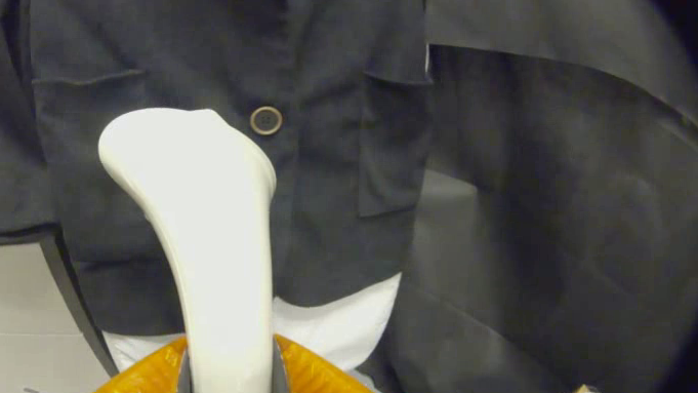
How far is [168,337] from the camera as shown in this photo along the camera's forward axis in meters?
0.224

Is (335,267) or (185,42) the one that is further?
(335,267)

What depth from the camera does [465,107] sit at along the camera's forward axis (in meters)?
0.811

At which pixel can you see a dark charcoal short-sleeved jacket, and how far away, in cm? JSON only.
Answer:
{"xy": [187, 38], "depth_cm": 17.4}

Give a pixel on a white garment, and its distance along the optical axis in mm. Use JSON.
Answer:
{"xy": [335, 326], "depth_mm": 338}

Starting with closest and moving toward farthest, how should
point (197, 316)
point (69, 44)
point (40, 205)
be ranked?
point (197, 316) → point (69, 44) → point (40, 205)

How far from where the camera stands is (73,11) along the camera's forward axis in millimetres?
122

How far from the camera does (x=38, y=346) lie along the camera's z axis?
0.200 m

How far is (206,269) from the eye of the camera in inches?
4.31

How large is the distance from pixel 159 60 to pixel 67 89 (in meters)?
0.064

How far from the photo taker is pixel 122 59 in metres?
0.154

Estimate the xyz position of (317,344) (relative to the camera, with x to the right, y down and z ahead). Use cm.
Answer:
(-2.4, 18.7, 33.6)

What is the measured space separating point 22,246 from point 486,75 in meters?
0.925

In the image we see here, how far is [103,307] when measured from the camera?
0.188 meters

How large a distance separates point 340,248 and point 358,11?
24.2cm

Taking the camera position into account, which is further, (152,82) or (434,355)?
(434,355)

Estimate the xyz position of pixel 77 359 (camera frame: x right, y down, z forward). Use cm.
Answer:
(-29.1, 22.3, 23.6)

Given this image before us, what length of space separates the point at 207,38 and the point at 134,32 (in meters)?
0.049

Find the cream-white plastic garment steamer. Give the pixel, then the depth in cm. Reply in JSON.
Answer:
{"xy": [212, 264], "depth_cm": 11.1}

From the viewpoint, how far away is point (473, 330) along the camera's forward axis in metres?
0.864
